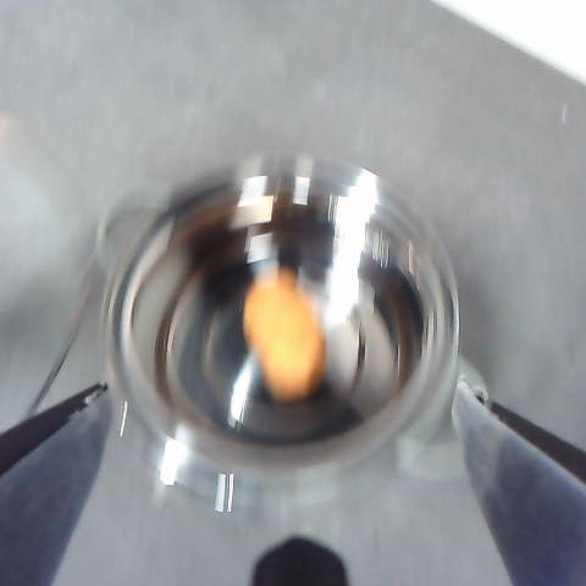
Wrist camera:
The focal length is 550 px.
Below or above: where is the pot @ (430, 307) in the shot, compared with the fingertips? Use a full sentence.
The pot @ (430, 307) appears above the fingertips in the shot.
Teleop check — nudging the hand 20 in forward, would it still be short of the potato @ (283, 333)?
nope
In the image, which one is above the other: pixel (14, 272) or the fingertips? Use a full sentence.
In the image, pixel (14, 272) is above the fingertips.
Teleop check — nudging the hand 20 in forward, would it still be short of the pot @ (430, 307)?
nope
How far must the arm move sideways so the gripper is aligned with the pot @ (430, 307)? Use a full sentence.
The lateral offset of the pot @ (430, 307) from the gripper fingertips is 9.3 cm to the right.
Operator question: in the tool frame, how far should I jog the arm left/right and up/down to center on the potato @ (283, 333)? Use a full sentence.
To line the gripper up with the potato @ (283, 333) in its own frame, it should move 0.6 cm to the left and 11.6 cm down.
